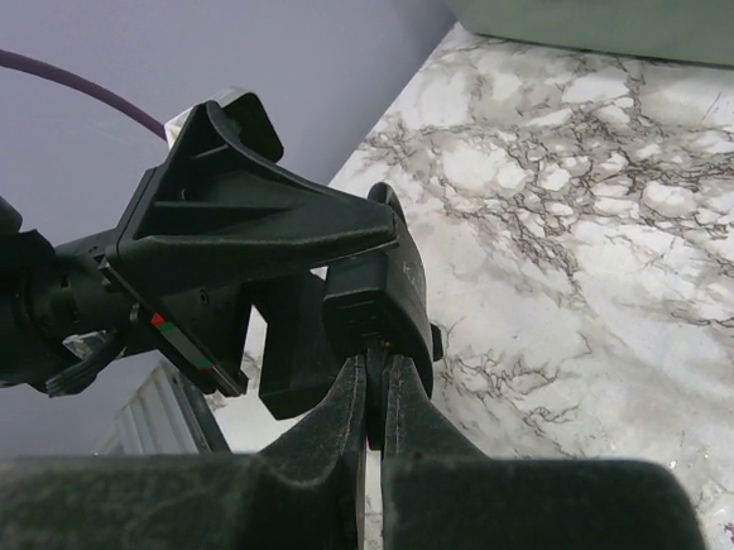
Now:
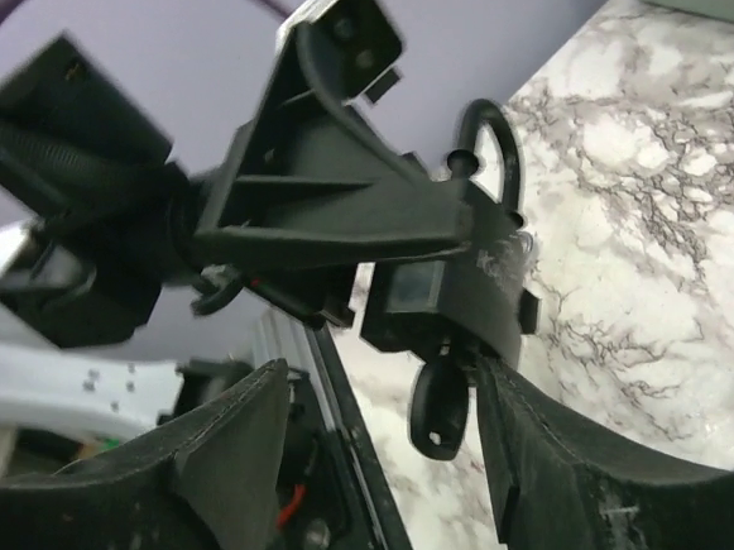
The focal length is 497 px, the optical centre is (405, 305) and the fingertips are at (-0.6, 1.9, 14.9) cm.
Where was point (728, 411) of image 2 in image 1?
[628, 424]
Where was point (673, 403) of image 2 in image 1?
[576, 426]
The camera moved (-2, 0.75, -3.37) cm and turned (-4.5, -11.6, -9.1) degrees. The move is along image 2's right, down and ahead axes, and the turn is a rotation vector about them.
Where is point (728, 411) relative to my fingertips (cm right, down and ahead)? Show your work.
Match in image 1: (628, 424)
Lens distortion: small
Without the rotation = (628, 424) rotated by (4.5, 11.6, 9.1) degrees = (734, 440)
Parallax in y = 440 − 411 = 29 px
Pixels from centre = 440 − 305 = 135 px
Depth = (focal length × move down − pixels from centre × move ahead) ÷ parallax = (497 × 0.75 − 135 × (-3.37)) ÷ 29 = (372.75 − (-454.95)) ÷ 29 = 827.7 ÷ 29 = 28.5 cm
Right of the camera ≈ 18.7 cm
Down from the camera ≈ 6.2 cm
From the fingertips = (right, down, depth) − fingertips = (18.7, 6.2, 28.5) − (-0.6, 1.9, 14.9) = (19.3, 4.3, 13.6) cm
Between the fingers? no
